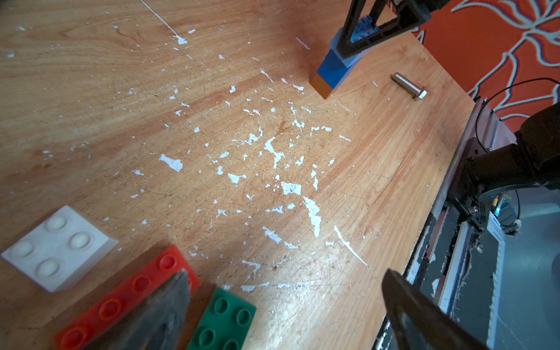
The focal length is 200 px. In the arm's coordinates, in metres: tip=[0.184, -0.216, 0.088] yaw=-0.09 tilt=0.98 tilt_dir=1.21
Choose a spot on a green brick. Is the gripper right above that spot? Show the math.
Green brick: pixel (222, 330)
Where the gripper would land: (248, 277)
Error right in the image ≈ -0.019 m
Error up in the image ≈ -0.028 m
Image right, in the arm's axes = (cos(yaw), sin(yaw)) = (cos(-0.09), sin(-0.09)) = (0.996, -0.090)
Image up, in the arm's axes = (-sin(yaw), cos(yaw)) = (0.090, 0.996)
Move = error right × image right + error up × image up = -0.019 × (0.996, -0.090) + (-0.028) × (0.090, 0.996) = (-0.021, -0.026) m
New position = tip + move = (0.184, -0.216) + (-0.021, -0.026) = (0.163, -0.242) m
Length of the move = √((-0.021)² + (-0.026)²) = 0.033 m
Lined up (within 0.02 m)? 0.033 ≥ 0.02, so no
